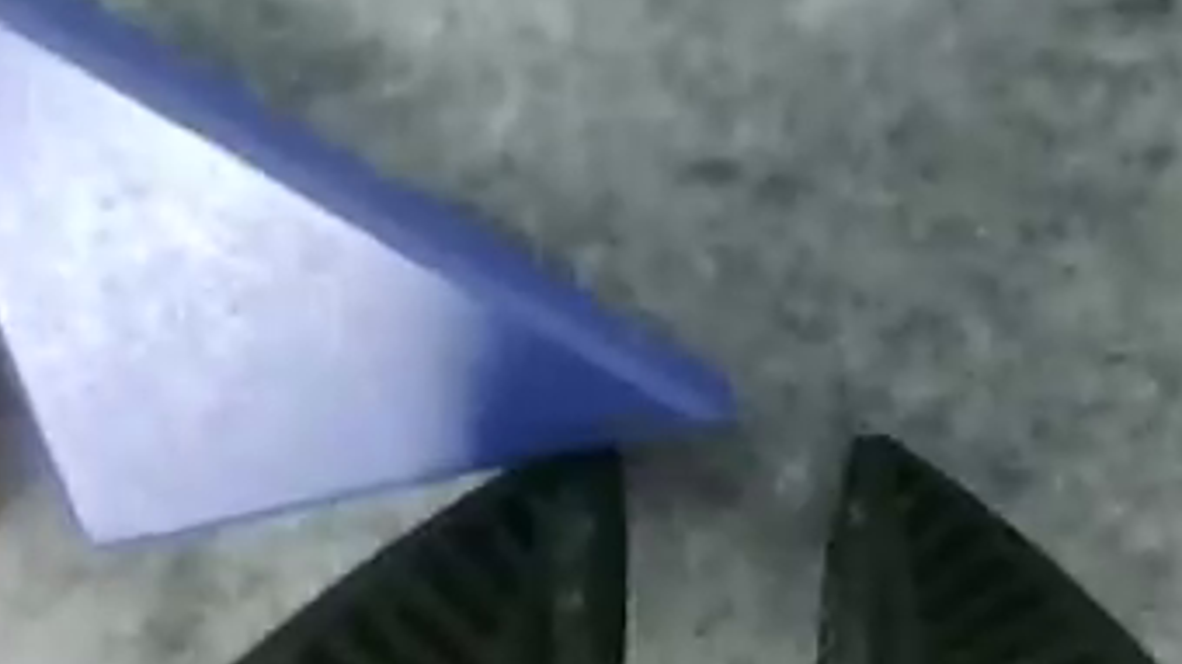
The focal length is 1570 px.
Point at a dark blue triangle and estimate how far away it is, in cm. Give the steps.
Position in the image: (248, 325)
Endpoints: (76, 509), (300, 125)
Apparent size = sqrt((300 - 76)**2 + (509 - 125)**2) = 445 px
Physical size ~ 3.1 cm
Distance from the camera = focal length * physical size / apparent size = 1570 * 3.1 / 445 = 10.9 cm
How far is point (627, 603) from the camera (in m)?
0.123
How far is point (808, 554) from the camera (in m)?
0.122
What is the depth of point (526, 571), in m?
0.107
